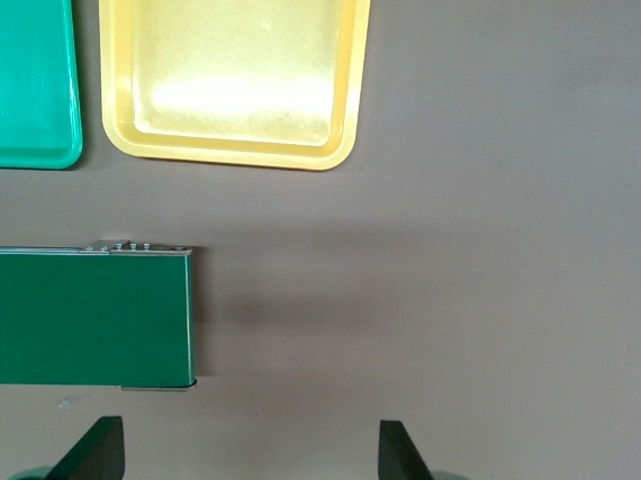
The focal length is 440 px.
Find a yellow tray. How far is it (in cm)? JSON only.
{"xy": [219, 81], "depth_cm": 46.5}
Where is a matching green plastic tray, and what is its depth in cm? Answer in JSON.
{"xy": [0, 84], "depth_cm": 46.4}
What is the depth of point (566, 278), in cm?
52.5
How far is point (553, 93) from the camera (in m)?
0.470
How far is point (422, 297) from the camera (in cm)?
53.0
